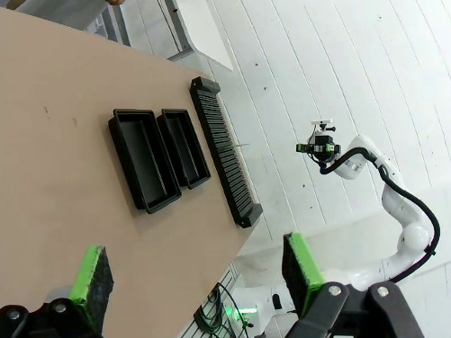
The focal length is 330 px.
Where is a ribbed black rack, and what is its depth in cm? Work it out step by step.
Position in the image: (245, 211)
Opposite edges: (200, 77), (251, 225)
Span in pixels = √((251 - 200)² + (225 - 77)²) = 157 px
Physical span ≈ 47.8 cm
Depth = focal length · physical span / span in pixels = 330 · 47.8 / 157 = 100.5 cm
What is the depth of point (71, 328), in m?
0.084
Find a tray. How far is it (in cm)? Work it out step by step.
Position in the image: (139, 142)
Opposite edges: (127, 110), (161, 208)
Span in pixels = √((161 - 127)² + (208 - 110)²) = 104 px
Physical span ≈ 18.9 cm
Depth = focal length · physical span / span in pixels = 330 · 18.9 / 104 = 60.0 cm
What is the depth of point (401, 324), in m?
0.073
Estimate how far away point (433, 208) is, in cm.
168.1
